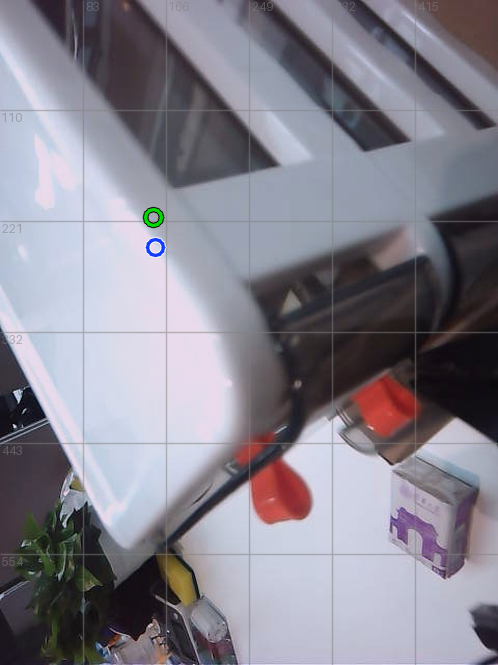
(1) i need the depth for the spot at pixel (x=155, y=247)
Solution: 69 millimeters.
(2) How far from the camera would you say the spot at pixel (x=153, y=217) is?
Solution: 70 millimeters.
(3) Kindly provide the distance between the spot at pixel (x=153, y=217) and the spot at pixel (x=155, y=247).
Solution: 5 millimeters.
